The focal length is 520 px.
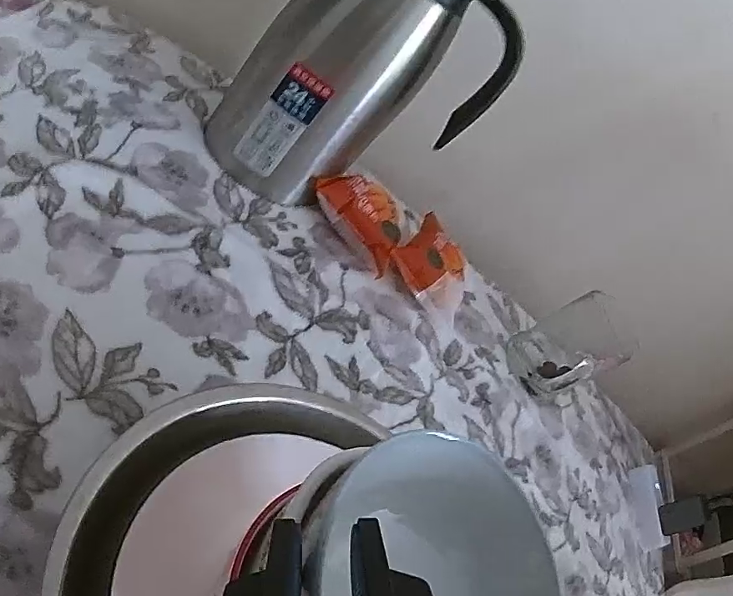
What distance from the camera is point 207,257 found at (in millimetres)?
343

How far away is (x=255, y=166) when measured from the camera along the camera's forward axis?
15.70 inches

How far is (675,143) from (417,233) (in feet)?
1.06

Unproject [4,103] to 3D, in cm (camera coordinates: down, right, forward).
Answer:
(-16.7, -26.6, 30.2)

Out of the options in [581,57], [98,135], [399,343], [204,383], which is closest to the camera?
[204,383]

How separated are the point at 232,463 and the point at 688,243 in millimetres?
592

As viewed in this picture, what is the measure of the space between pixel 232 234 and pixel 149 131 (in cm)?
12.1

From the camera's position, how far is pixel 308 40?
0.34 m

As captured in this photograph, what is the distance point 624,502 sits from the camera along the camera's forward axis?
563 mm

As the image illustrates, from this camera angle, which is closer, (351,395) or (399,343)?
(351,395)

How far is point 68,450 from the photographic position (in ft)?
0.71

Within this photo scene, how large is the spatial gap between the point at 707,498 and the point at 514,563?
1.810ft

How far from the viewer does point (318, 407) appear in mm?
260

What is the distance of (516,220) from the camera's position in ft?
1.91

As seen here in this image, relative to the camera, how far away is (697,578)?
56.5 cm

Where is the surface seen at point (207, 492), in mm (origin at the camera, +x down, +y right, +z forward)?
(81, -67, 198)

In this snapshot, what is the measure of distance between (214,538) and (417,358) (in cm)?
26.2

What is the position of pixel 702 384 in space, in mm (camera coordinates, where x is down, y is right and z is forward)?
(105, 531, 674)

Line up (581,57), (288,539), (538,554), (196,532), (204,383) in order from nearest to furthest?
(288,539) → (538,554) → (196,532) → (204,383) → (581,57)

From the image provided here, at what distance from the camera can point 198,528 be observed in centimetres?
18.7

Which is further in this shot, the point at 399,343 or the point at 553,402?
the point at 553,402

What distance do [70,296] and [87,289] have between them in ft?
0.04

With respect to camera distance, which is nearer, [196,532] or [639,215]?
[196,532]
